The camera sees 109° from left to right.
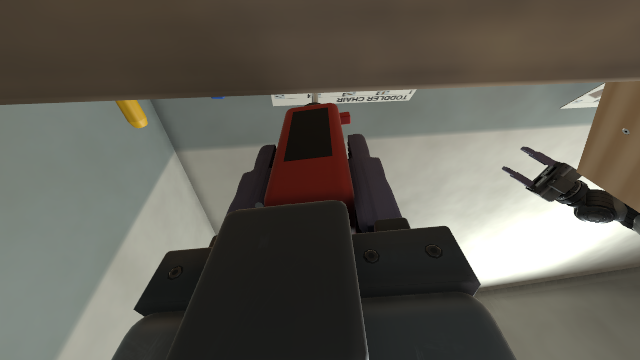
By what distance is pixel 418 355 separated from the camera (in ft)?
0.156

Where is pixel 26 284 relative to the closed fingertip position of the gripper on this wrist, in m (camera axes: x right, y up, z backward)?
(-0.420, -0.167, -0.173)

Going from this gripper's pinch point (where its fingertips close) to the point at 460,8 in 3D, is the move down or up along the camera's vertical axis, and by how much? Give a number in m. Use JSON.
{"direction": "up", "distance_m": 0.018}

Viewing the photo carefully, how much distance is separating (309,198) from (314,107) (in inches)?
3.77

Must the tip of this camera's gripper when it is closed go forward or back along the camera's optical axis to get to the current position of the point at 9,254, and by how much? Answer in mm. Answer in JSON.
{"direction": "forward", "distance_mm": 157}

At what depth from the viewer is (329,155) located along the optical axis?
119mm

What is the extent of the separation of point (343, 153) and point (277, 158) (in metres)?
0.036

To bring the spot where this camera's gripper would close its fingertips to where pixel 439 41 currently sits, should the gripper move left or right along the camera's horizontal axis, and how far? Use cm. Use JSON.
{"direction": "right", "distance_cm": 2.9}

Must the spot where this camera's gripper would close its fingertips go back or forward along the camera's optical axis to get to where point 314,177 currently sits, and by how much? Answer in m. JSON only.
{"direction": "back", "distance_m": 0.050}

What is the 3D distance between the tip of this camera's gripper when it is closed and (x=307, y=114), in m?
0.032

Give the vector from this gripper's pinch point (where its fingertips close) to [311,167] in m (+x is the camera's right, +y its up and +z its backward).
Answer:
(0.000, -0.010, 0.043)

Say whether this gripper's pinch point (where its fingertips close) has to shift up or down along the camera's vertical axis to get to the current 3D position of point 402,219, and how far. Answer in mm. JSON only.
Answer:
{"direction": "down", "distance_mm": 31}

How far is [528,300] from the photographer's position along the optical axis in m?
2.265

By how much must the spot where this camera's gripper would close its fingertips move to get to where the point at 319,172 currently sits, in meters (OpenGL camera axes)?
(0.004, -0.012, 0.047)

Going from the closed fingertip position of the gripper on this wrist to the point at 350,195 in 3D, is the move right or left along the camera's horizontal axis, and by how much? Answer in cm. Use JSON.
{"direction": "right", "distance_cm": 1.7}

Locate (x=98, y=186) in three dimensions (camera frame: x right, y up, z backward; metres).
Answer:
(-0.453, -0.013, -0.467)

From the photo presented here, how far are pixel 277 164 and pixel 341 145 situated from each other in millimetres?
37

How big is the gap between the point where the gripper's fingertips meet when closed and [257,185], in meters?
0.052

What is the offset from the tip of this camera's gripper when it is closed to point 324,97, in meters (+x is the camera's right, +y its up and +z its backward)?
(0.017, 0.221, -0.498)

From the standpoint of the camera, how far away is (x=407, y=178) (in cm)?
105.4
